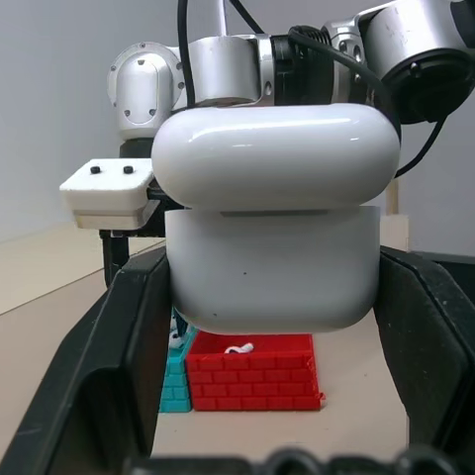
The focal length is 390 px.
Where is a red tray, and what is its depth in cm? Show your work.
Pixel: (273, 378)
Opposite edges: (187, 371), (316, 371)
Size in the image = 316 - 187 = 129 px
True size ~ 6.7 cm
Depth = focal length * true size / size in the image = 390 * 6.7 / 129 = 20.3 cm
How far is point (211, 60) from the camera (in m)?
0.25
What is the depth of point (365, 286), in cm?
8.4
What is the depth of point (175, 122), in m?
0.07
